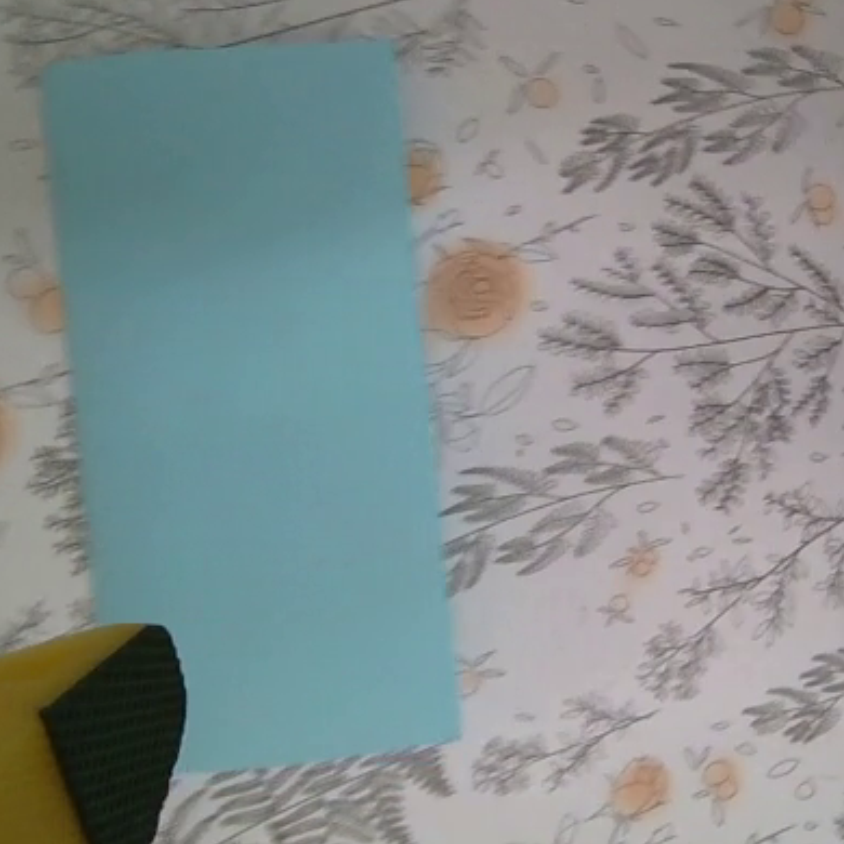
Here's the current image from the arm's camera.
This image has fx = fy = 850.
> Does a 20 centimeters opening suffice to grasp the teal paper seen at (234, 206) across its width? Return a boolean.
true
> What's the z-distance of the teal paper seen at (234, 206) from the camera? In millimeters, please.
about 238 millimeters
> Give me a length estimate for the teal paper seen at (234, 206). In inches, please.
about 8.0 inches
